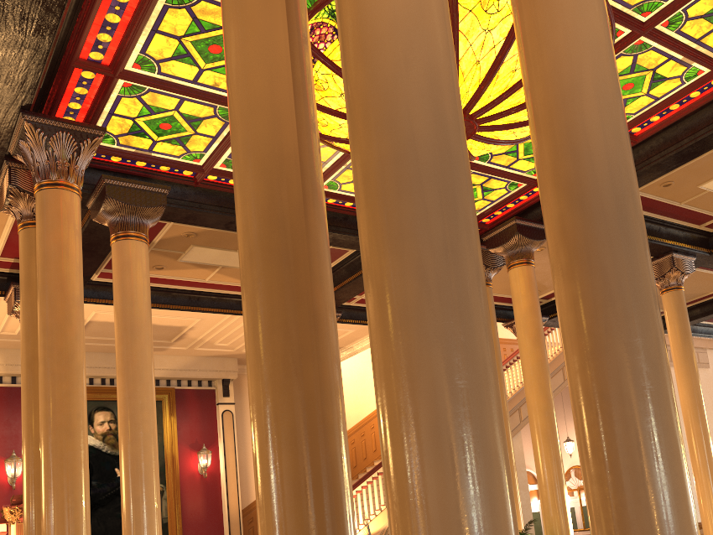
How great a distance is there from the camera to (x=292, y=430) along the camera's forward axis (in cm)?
251

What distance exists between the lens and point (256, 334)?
2.68 m

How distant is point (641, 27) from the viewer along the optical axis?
6.57 metres

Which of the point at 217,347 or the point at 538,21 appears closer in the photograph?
the point at 538,21

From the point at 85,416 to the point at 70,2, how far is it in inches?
119

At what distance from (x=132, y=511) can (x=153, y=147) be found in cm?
358

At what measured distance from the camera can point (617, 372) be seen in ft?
7.61

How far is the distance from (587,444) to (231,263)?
29.2 feet

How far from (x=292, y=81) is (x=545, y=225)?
1137 mm

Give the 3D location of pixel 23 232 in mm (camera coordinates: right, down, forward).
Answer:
(-3082, -289, 7207)

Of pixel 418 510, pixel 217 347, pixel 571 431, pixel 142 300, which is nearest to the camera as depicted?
pixel 418 510

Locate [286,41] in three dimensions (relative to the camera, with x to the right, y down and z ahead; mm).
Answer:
(-276, -863, 3072)

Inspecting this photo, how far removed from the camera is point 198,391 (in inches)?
629

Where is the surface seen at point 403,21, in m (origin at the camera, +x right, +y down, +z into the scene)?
(0.13, -0.69, 2.23)

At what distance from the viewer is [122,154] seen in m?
7.76

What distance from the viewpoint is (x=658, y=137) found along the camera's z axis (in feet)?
27.4

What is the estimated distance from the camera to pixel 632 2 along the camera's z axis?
6.32 metres

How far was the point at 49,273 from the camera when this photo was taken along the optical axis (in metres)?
6.29

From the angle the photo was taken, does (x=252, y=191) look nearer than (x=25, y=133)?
Yes

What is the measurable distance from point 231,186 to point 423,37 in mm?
6606

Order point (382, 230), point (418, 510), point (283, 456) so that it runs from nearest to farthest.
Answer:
point (418, 510)
point (382, 230)
point (283, 456)

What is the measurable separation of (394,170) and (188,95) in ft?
17.2

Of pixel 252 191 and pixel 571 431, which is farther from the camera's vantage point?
pixel 571 431
